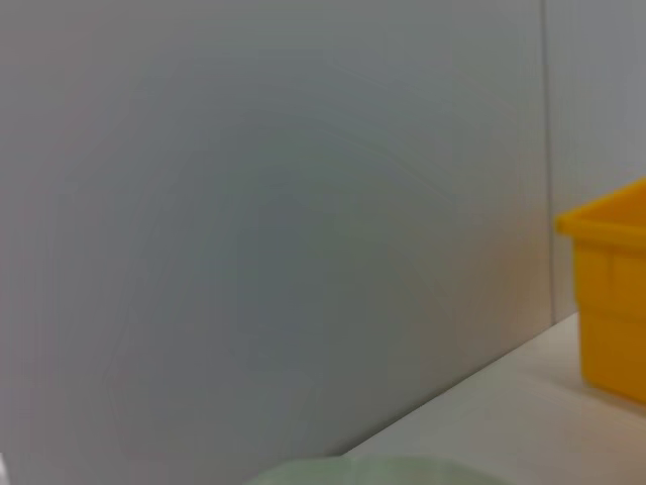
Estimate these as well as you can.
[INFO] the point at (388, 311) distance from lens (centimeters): 40.0
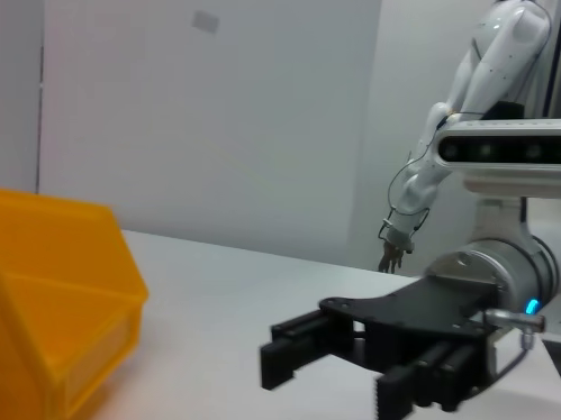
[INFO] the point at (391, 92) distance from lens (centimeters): 256.6
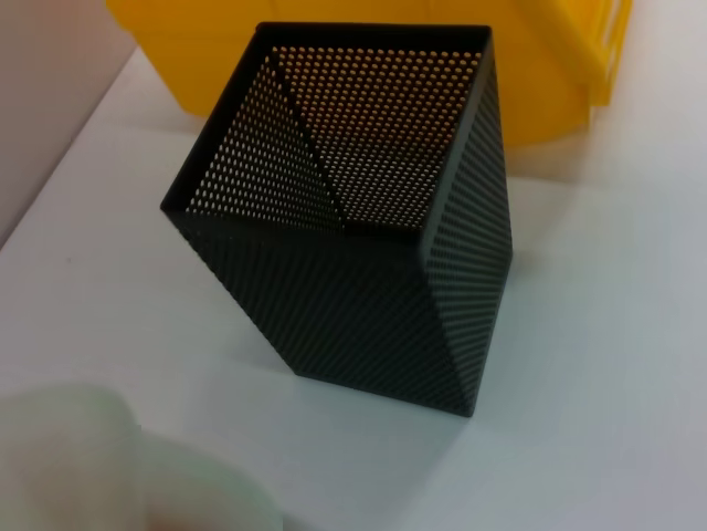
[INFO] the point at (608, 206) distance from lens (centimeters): 26.7
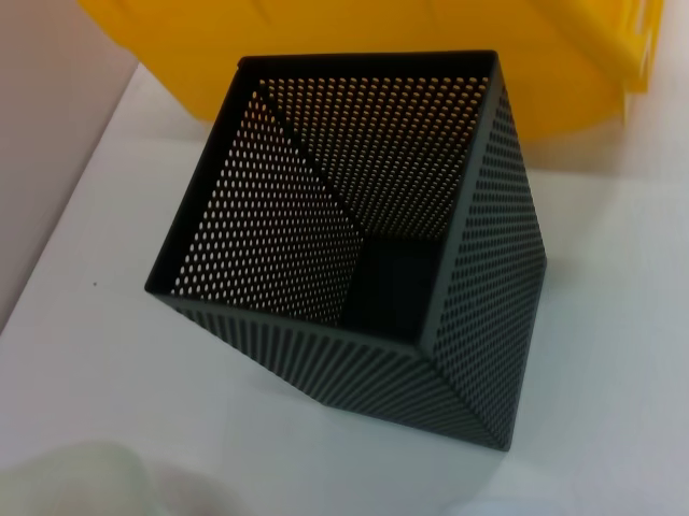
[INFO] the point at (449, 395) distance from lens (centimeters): 15.7
